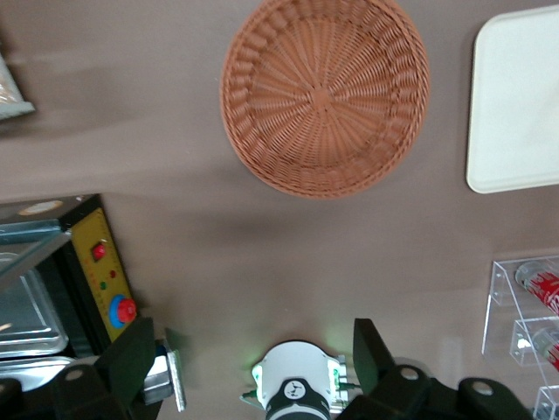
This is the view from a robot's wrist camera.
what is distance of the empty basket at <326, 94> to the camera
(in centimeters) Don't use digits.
Fifty-two centimetres
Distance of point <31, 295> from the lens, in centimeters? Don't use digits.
Fifty-seven centimetres
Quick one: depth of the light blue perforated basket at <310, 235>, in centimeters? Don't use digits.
Not visible
